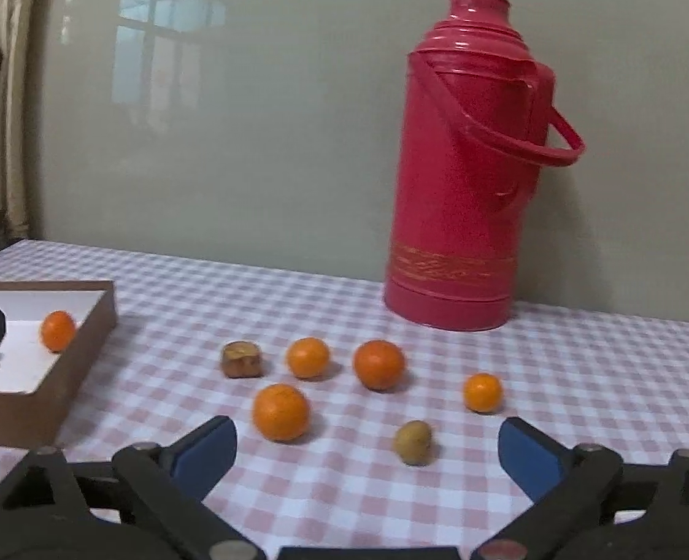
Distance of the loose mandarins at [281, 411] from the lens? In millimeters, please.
276
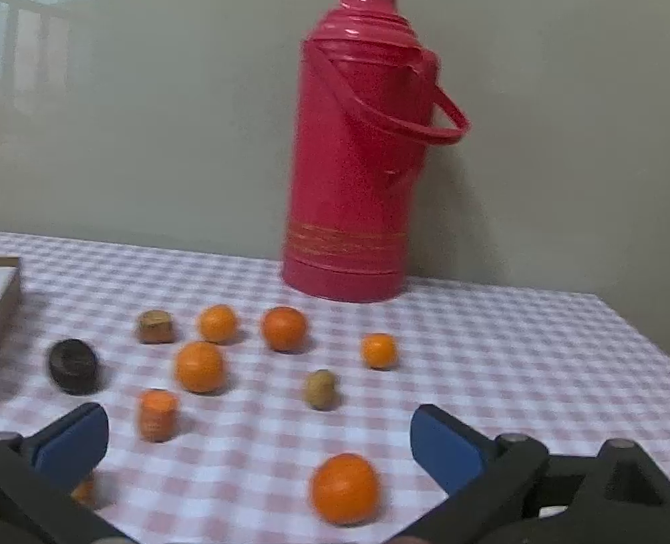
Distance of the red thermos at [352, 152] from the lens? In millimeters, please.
513
